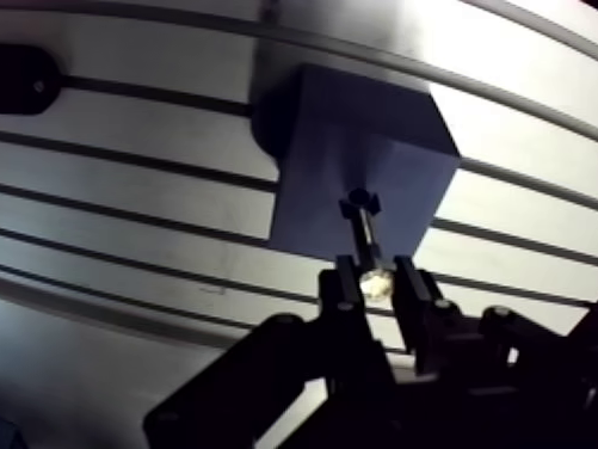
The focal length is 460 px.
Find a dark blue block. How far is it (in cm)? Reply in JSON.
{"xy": [352, 130], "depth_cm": 18.9}
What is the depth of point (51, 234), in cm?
33.7
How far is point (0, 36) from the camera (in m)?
0.228
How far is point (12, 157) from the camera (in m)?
0.288
